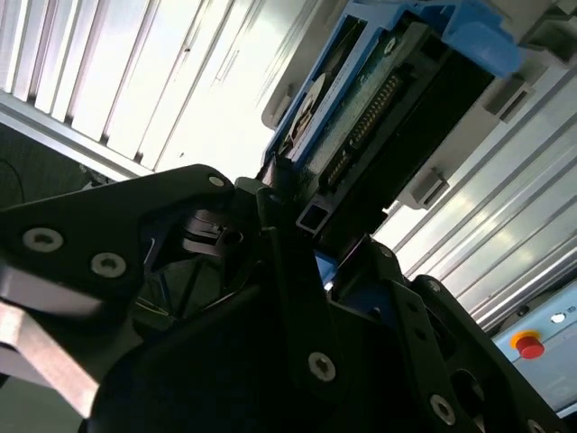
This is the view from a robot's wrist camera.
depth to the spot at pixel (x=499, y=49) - 3.5 in
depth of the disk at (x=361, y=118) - 4.4 in
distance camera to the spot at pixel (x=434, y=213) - 16.5 in
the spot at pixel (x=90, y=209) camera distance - 3.1 in
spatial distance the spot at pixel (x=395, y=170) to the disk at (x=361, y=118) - 0.8 in
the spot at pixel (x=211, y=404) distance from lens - 2.3 in
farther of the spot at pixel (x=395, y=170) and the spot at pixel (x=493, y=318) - the spot at pixel (x=493, y=318)
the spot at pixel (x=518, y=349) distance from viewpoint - 17.7 in
